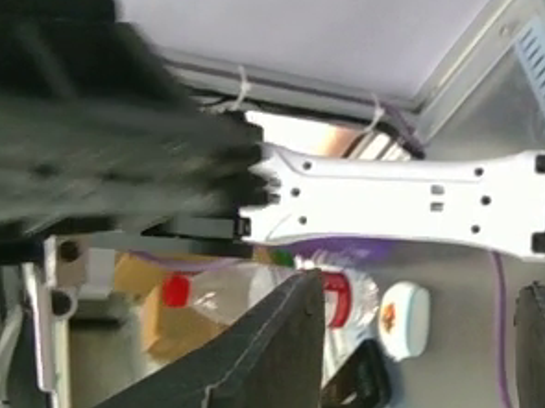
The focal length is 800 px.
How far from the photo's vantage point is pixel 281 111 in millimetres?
786

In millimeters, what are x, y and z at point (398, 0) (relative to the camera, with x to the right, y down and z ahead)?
(117, -188, 732)

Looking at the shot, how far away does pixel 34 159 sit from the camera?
0.158 m

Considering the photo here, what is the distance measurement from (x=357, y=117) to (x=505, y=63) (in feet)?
0.544

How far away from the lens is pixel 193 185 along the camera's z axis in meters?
0.170

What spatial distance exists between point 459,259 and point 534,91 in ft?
0.585

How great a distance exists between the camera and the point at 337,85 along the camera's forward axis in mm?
817

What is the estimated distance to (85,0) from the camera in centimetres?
20.4

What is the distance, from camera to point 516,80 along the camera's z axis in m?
0.706

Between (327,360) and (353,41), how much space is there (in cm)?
39.7

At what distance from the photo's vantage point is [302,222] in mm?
504

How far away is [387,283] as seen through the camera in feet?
2.834

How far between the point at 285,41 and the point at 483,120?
0.658 ft

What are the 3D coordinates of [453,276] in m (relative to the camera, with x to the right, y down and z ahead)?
(0.176, 0.070, 0.760)

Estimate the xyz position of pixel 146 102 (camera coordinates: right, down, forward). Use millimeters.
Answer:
(-27, -23, 186)

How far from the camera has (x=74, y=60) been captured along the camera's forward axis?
197 millimetres
